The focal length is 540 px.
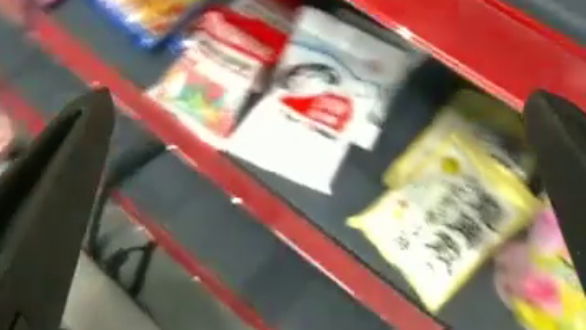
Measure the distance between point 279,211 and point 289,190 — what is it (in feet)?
0.09

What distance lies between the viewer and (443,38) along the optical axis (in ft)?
0.86

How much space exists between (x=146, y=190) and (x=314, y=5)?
21.69 inches

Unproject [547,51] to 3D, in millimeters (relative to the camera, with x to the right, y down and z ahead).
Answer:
(115, -51, 242)

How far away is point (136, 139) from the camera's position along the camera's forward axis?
1.12 meters

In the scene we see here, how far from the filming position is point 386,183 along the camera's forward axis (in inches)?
26.30

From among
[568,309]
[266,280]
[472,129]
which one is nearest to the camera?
[568,309]

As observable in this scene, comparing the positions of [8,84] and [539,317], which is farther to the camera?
[8,84]

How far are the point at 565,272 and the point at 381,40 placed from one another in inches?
13.41

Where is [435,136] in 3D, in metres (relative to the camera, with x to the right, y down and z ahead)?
(0.178, -0.036, 0.681)

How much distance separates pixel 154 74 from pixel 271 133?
0.19 meters

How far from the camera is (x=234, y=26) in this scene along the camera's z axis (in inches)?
27.71

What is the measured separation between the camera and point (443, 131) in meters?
0.68

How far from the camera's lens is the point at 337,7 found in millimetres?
756

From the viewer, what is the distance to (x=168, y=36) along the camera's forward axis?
0.72 m

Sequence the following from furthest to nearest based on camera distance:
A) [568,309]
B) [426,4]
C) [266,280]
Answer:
[266,280], [568,309], [426,4]

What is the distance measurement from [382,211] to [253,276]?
47.7 cm

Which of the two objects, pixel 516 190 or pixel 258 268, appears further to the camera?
pixel 258 268

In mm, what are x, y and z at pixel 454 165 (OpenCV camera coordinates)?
(194, 1, 655)

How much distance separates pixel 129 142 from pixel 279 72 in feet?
1.84

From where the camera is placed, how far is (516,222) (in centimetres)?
63.7

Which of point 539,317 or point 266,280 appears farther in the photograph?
point 266,280

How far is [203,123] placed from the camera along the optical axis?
0.67 metres
